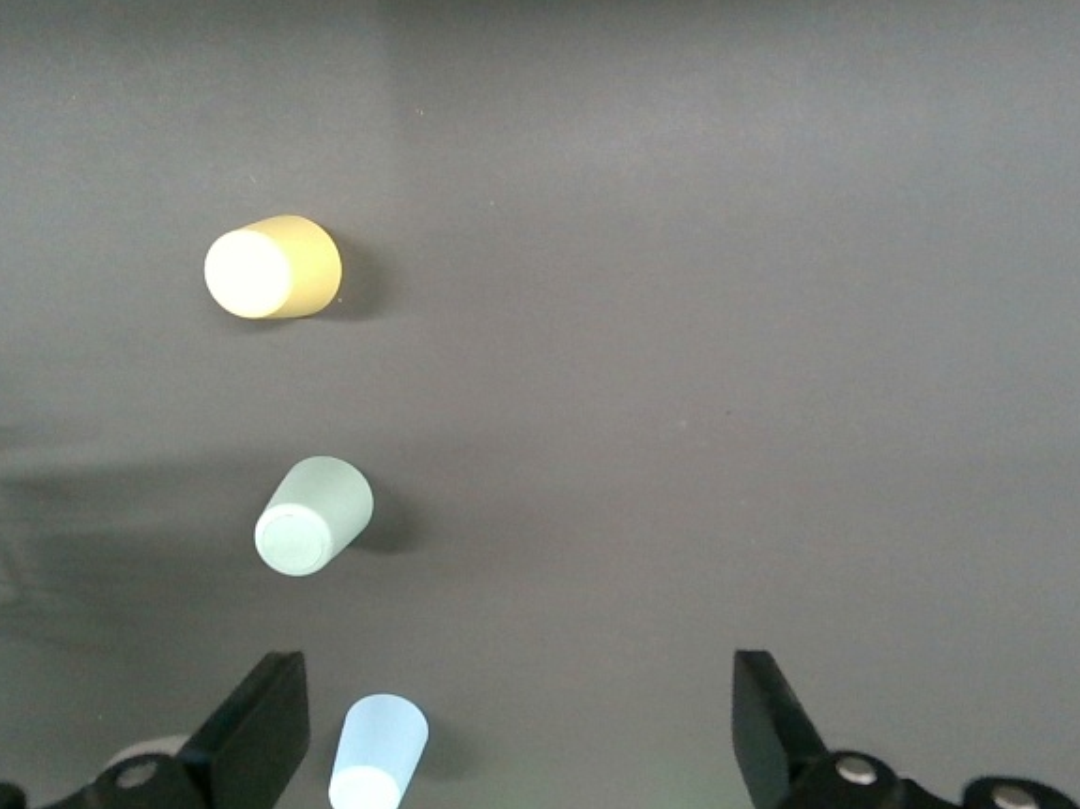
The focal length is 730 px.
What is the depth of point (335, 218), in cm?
54.0
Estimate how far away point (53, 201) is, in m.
0.53
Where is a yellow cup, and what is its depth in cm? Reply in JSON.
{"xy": [275, 267], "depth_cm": 46.9}
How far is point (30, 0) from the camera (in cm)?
49.8
